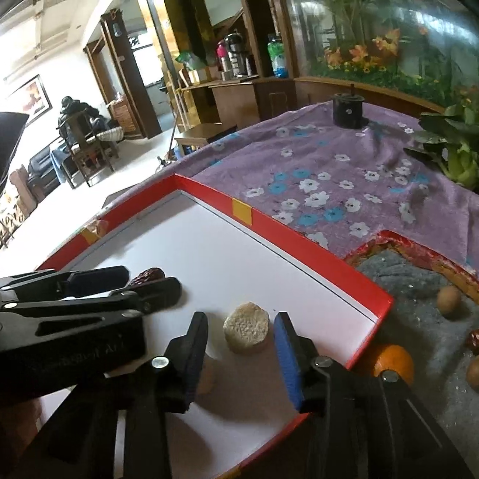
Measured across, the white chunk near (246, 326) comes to 0.025 meters.
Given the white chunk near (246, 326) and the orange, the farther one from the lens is the white chunk.
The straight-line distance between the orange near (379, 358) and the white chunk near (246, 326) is 0.074 meters.
